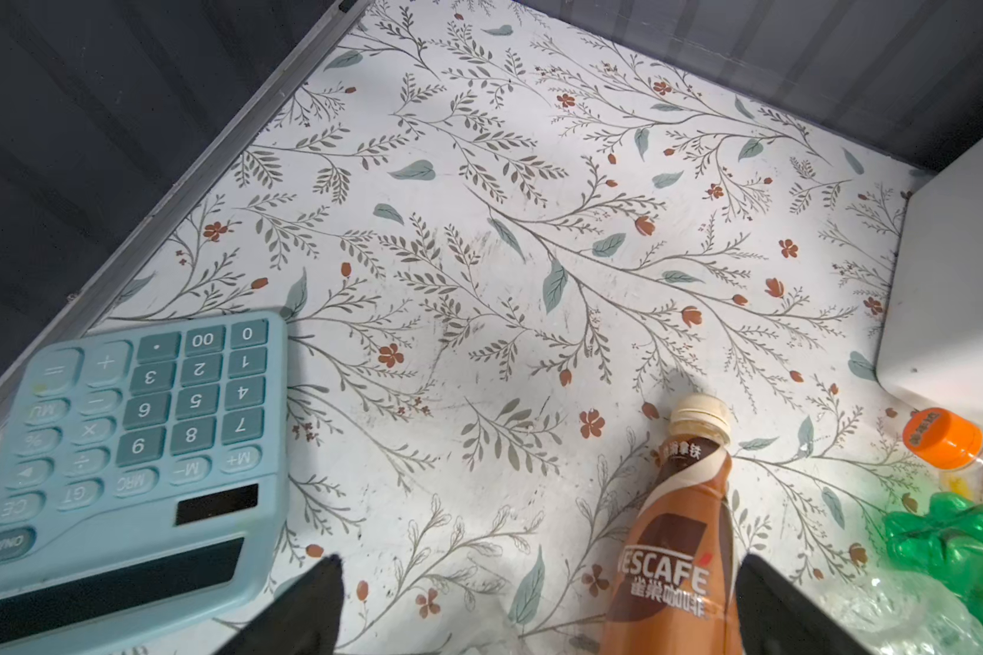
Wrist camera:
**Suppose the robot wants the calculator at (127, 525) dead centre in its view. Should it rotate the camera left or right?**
Left.

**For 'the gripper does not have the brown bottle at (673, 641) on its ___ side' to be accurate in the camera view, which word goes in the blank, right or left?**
Left.

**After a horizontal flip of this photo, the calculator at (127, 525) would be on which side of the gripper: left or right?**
Right.

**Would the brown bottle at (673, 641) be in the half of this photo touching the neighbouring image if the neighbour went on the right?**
Yes.

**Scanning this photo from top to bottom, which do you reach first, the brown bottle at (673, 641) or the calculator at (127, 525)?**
The calculator.

